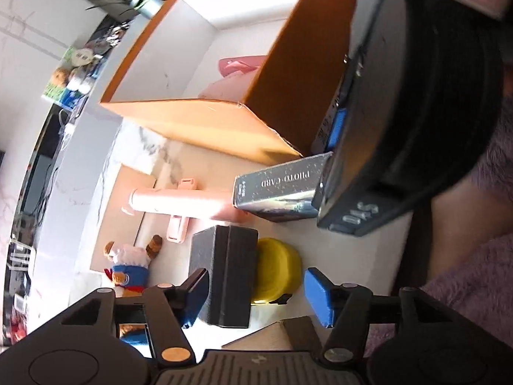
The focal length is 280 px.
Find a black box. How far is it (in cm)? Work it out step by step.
Pixel: (226, 276)
Opposite edges: (217, 326), (226, 225)
Size in the image = sqrt((226 - 217)**2 + (326 - 225)**2) = 101 px
Real size ~ 6.7 cm
Distance = focal length * real size / size in the image = 280 * 6.7 / 101 = 18.6 cm
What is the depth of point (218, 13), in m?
0.35
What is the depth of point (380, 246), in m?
0.18
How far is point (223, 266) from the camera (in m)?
0.17
